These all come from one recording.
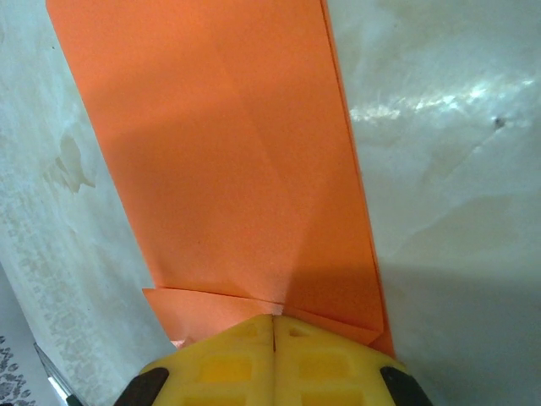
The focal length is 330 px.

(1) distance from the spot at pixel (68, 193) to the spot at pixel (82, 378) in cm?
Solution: 29.6 centimetres
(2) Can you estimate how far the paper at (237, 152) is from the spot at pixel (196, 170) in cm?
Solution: 1.8 centimetres
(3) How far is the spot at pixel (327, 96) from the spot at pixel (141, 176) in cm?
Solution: 7.8 centimetres
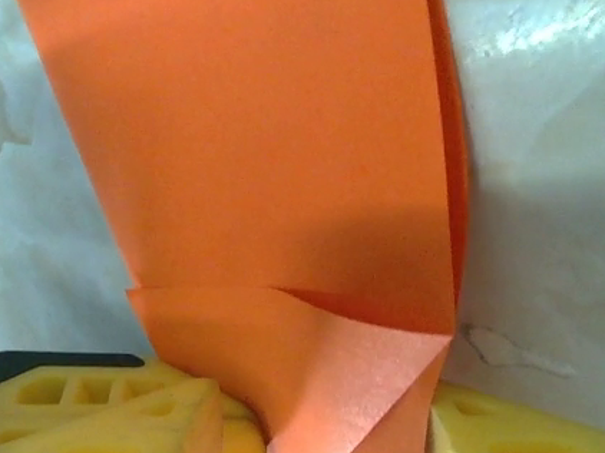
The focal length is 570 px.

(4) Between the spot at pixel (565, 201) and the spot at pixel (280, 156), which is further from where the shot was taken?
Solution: The spot at pixel (280, 156)
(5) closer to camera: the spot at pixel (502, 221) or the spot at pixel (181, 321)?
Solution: The spot at pixel (502, 221)
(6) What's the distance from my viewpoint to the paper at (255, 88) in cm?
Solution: 9.8 centimetres
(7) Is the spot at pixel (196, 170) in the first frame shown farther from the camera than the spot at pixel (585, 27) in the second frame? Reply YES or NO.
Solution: YES
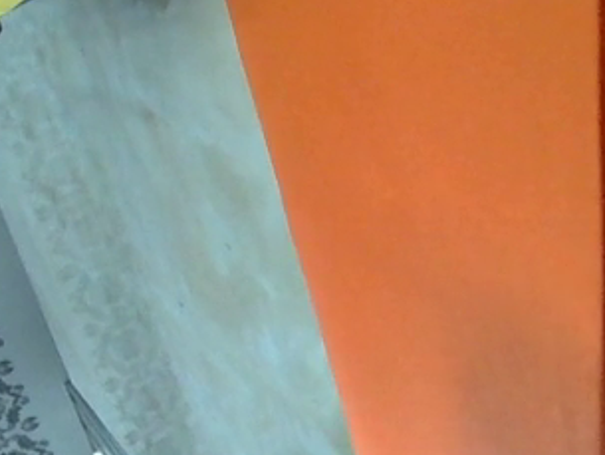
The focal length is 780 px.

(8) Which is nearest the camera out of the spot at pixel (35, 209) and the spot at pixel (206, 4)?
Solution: The spot at pixel (206, 4)
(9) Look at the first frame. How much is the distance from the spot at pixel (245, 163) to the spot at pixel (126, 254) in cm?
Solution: 10.1 centimetres
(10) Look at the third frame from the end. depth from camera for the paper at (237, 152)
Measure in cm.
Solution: 8.0 centimetres
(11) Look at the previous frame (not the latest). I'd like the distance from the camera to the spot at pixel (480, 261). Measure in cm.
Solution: 8.6 centimetres
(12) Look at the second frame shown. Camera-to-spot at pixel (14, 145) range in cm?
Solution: 16.7 centimetres
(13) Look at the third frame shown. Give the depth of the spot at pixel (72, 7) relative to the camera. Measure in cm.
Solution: 23.5 centimetres
